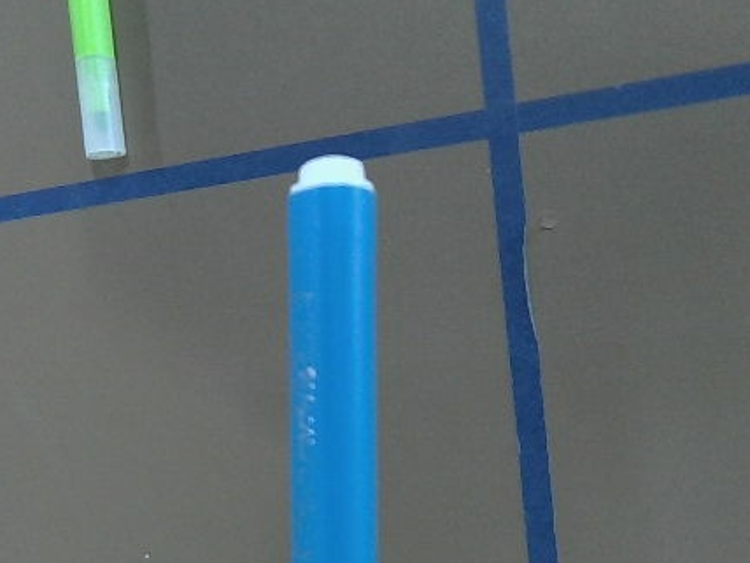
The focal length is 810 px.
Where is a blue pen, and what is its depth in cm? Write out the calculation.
Position in the image: (332, 200)
Opposite edges: (292, 476), (375, 476)
Size in the image = 375 - 292 = 83 px
Real size ≈ 1.3 cm
Depth = focal length · real size / size in the image = 810 · 1.3 / 83 = 12.7 cm
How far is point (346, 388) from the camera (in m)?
0.13
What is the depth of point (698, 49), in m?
0.26
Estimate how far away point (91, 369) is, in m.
0.32
